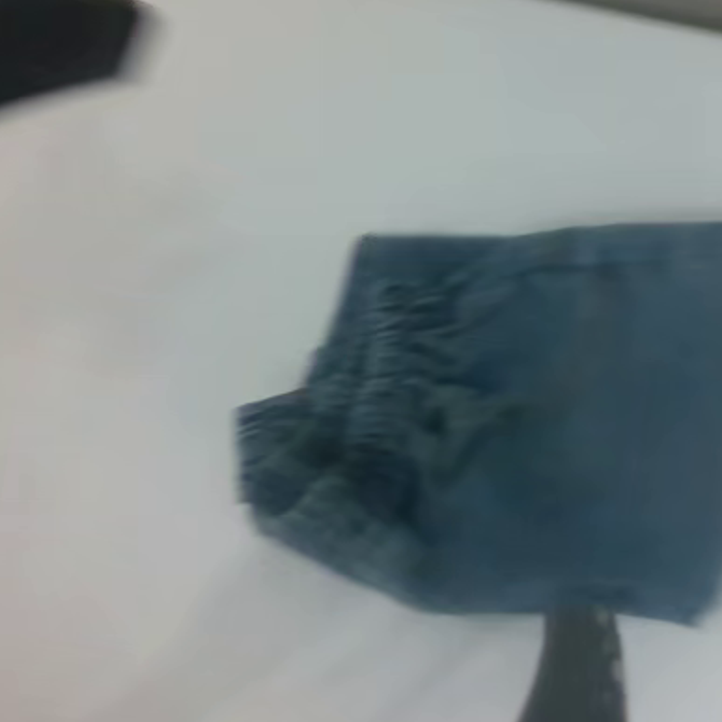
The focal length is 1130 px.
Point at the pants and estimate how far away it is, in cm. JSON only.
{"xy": [590, 420], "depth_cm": 57.7}
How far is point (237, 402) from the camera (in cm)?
70.4
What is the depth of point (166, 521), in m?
0.697
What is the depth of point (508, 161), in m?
0.674
